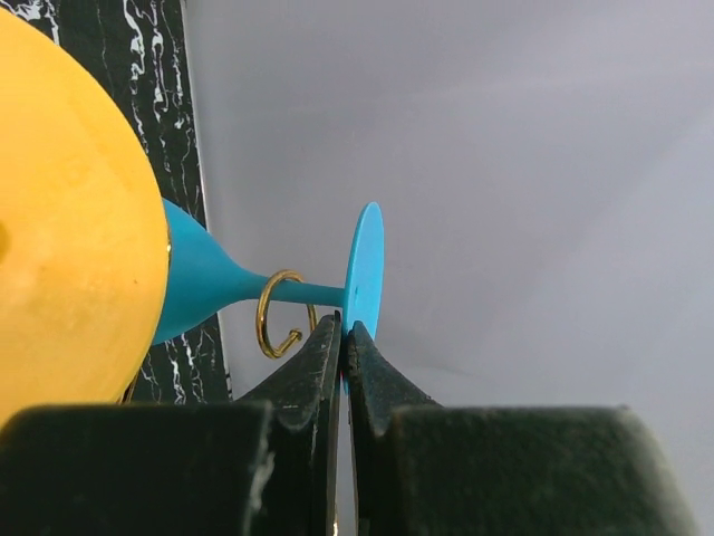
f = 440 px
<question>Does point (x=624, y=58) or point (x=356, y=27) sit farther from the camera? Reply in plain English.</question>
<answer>Point (x=356, y=27), it's more distant.</answer>
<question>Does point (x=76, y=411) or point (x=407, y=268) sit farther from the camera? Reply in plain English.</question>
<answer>Point (x=407, y=268), it's more distant.</answer>
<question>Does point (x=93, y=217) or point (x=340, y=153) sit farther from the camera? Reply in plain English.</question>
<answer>Point (x=340, y=153), it's more distant.</answer>
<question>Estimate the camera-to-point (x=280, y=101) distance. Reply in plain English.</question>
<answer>It's about 654 mm away.</answer>
